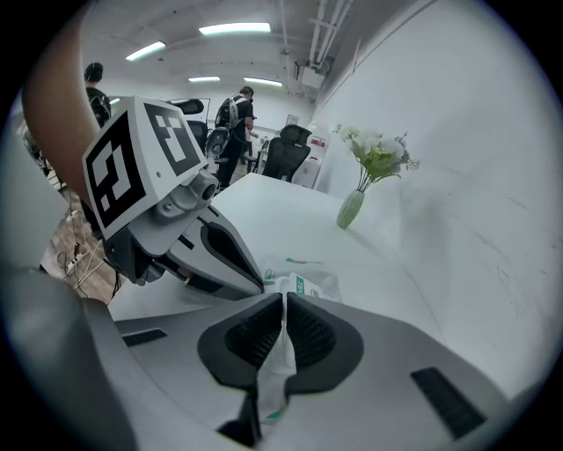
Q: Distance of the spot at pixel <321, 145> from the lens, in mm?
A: Estimated at 1542 mm.
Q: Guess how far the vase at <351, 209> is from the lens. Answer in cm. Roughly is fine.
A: Close to 38 cm.
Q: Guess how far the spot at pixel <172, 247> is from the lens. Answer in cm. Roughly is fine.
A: The spot at pixel <172, 247> sits about 8 cm away.
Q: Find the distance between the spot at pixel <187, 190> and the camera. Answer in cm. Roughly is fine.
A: Looks like 10 cm.
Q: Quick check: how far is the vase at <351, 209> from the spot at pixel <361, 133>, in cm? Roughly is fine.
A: roughly 22 cm
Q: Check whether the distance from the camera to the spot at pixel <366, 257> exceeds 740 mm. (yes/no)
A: no
